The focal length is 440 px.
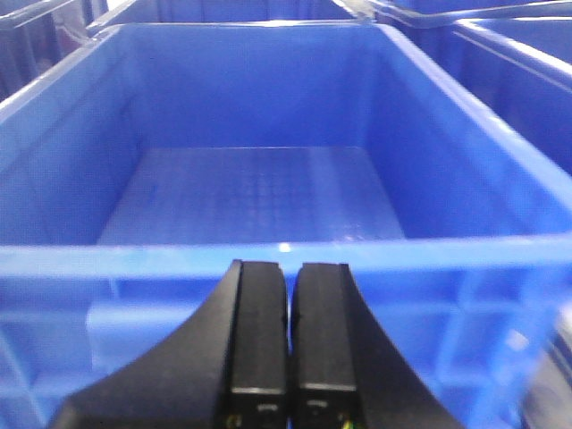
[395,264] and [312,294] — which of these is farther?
[395,264]

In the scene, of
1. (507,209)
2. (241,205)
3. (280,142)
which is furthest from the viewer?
(280,142)

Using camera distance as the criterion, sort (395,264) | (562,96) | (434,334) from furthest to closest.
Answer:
(562,96) → (434,334) → (395,264)

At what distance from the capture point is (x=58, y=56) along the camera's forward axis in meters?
0.704

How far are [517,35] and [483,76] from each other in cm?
14.3

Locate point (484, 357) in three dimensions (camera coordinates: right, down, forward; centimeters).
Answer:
(9.2, 7.2, 19.6)

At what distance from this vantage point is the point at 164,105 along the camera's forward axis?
0.543m

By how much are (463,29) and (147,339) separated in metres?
0.529

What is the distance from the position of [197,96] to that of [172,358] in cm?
49.3

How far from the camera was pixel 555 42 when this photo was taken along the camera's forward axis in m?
0.597

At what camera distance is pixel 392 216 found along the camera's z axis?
44.6 centimetres

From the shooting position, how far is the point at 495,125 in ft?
0.886

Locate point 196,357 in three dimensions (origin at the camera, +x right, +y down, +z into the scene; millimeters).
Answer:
(-13, 27, 74)

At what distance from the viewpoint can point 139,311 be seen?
166 millimetres

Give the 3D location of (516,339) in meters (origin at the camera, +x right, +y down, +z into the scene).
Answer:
(0.100, 0.060, 0.186)

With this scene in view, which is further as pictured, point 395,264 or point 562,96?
point 562,96

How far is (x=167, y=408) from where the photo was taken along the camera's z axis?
2.39 inches

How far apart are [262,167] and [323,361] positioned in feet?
1.513

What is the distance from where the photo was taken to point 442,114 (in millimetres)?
325

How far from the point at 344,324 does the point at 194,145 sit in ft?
1.647

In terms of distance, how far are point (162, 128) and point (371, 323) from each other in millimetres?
505

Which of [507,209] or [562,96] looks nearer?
[507,209]

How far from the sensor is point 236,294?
0.321 feet
